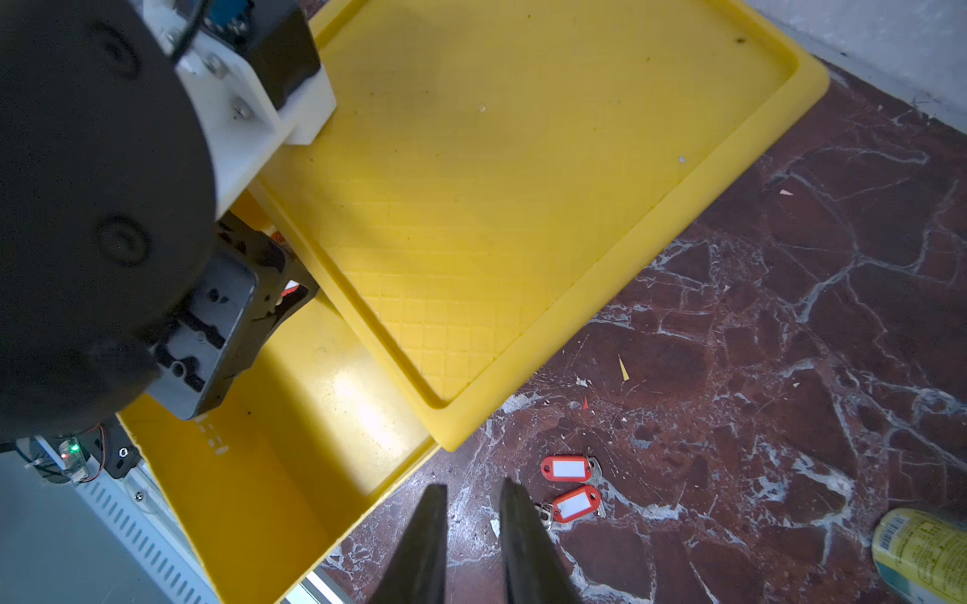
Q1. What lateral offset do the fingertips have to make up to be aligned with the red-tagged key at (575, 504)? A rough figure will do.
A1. right by 0.10m

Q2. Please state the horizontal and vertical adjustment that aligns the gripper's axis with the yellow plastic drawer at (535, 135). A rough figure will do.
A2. right by 0.03m, up by 0.08m

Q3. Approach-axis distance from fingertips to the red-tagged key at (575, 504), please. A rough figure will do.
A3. 0.15m

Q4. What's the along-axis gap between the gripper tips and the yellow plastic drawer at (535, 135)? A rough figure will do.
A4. 0.10m

